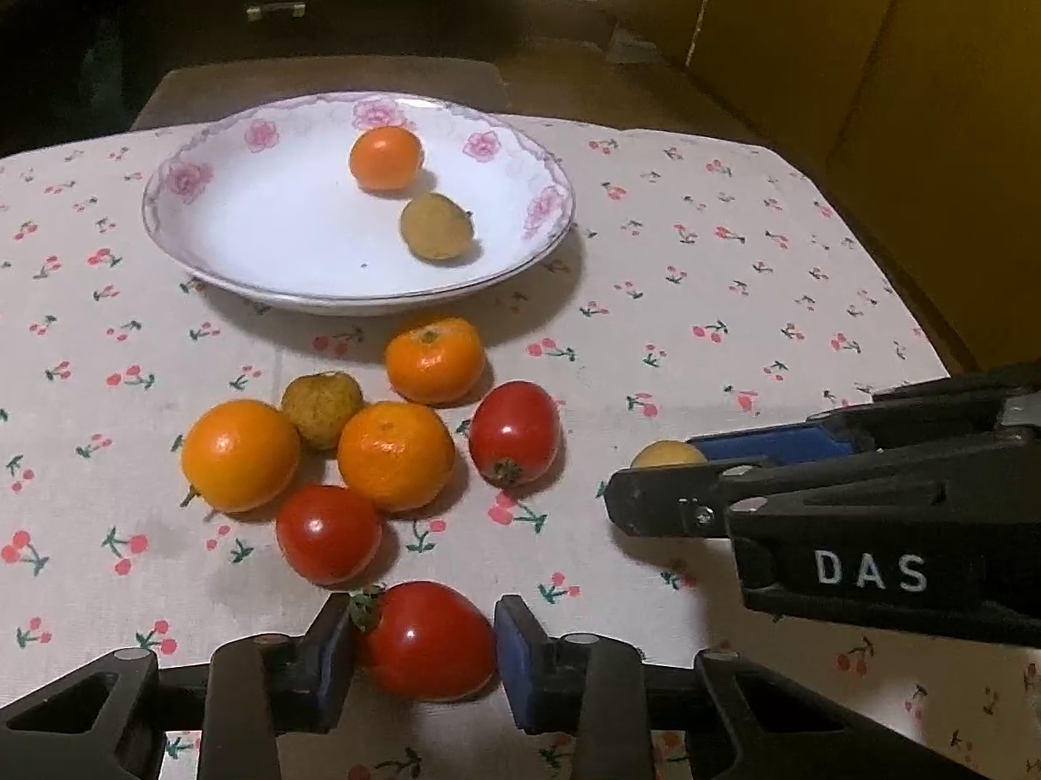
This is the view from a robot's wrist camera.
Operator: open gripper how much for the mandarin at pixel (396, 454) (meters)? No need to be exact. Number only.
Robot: 0.03
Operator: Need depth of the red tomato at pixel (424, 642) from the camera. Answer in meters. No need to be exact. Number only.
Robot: 0.14
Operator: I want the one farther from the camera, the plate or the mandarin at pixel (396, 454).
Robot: plate
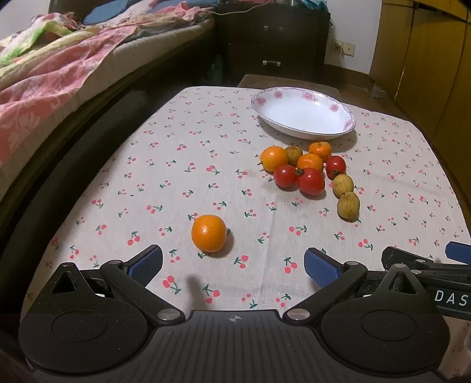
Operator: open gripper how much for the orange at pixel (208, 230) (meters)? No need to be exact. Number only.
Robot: 0.03
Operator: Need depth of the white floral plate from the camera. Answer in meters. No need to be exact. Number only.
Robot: 0.38
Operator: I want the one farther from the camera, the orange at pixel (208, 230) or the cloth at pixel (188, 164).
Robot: cloth
